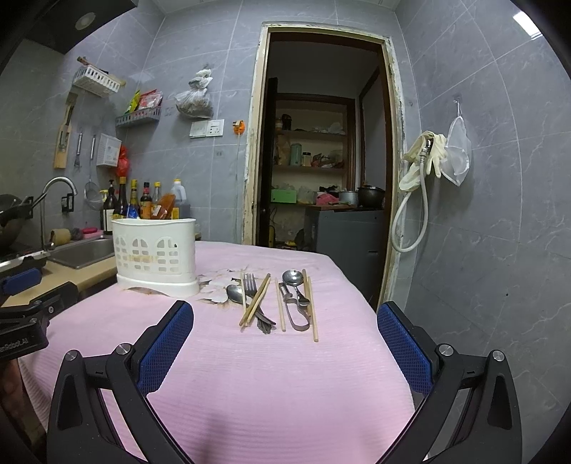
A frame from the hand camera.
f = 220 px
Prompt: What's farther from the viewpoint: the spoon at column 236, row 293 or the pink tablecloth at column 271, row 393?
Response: The spoon.

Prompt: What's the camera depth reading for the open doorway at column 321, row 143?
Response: 2188 mm.

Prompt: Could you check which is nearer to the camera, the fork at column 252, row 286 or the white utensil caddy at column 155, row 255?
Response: The white utensil caddy.

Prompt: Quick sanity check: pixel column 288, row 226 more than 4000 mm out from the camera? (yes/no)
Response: No.

